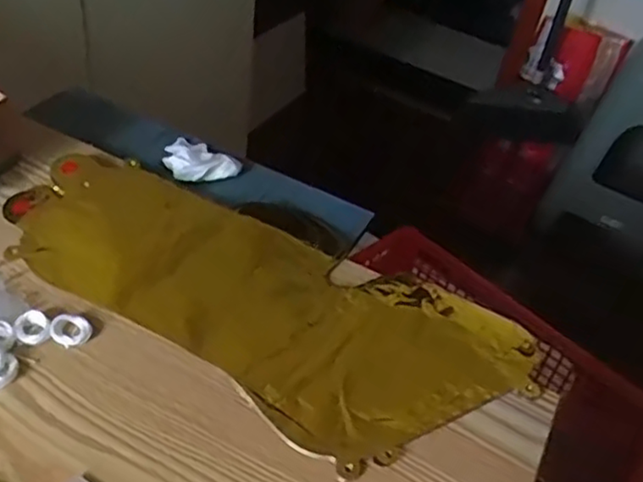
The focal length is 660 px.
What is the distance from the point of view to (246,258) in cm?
55.0

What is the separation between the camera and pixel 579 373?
90.9 cm

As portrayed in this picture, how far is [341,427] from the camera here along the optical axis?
1.493ft

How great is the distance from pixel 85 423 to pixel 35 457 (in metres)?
0.037

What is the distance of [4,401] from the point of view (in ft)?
1.452

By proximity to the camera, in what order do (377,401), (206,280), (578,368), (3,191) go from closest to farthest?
1. (377,401)
2. (206,280)
3. (3,191)
4. (578,368)

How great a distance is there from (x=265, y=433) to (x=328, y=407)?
0.048m

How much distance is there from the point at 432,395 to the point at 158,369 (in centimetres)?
20.0

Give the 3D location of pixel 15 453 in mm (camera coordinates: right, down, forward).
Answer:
(-197, 137, 416)

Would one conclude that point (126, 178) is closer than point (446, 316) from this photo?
No

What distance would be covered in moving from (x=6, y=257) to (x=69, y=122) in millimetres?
477

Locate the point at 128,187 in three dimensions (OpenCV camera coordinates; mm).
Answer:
(-180, -50, 606)

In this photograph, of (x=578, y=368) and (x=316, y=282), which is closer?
(x=316, y=282)

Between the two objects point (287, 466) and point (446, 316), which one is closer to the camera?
point (287, 466)

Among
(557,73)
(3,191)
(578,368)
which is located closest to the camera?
(3,191)

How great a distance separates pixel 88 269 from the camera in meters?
0.546

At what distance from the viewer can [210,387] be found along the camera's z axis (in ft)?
1.540

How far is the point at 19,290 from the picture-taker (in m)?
0.519

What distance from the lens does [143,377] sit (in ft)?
1.544

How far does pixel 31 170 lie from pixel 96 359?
0.794 ft

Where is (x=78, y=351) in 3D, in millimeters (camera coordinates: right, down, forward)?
(-180, 82, 480)

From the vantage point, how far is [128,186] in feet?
1.991

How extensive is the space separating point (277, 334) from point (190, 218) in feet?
0.494
